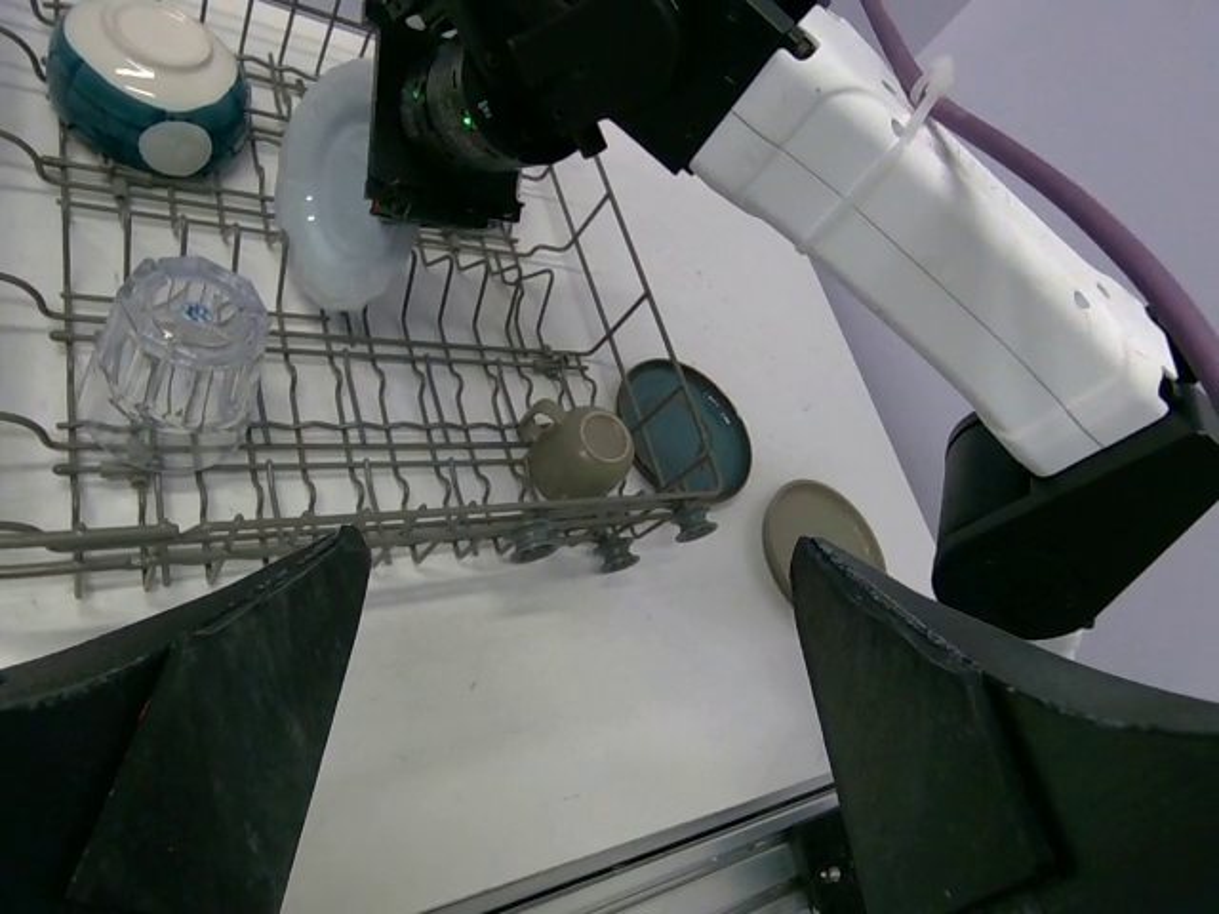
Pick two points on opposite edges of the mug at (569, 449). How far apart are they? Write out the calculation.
Real size ≈ 7.2 cm
Opposite edges: (530, 449), (633, 449)
Size in the image = 633 − 530 = 103 px
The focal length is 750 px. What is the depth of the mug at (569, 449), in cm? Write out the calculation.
Distance = focal length × real size / size in the image = 750 × 7.2 / 103 = 52.4 cm
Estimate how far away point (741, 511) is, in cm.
65.0
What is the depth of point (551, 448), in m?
0.52
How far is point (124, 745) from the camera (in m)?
0.08
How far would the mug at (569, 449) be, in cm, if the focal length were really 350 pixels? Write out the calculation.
Distance = focal length × real size / size in the image = 350 × 7.2 / 103 = 24.5 cm
